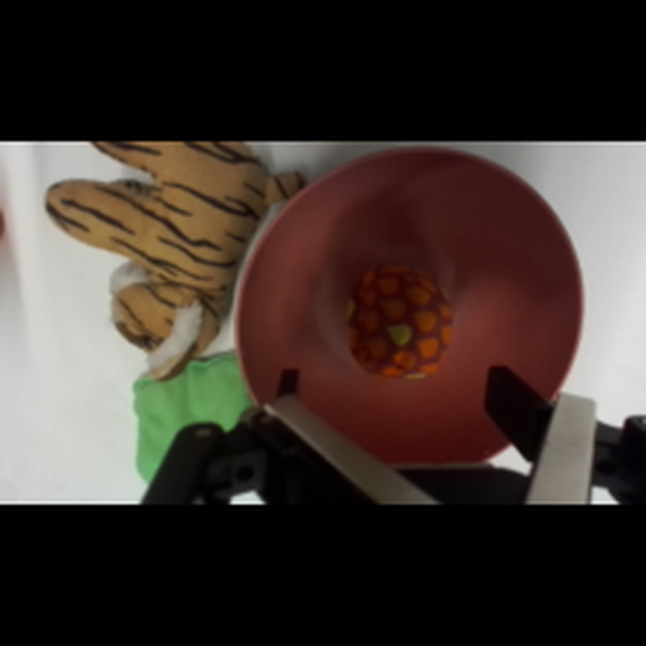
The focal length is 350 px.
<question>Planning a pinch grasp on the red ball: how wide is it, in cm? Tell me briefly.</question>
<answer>Just about 6.4 cm.</answer>
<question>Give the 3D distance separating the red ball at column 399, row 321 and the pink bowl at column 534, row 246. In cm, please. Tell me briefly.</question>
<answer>Around 8.2 cm, point to point.</answer>
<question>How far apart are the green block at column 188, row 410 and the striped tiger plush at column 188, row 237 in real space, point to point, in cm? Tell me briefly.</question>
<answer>approx 11.3 cm</answer>
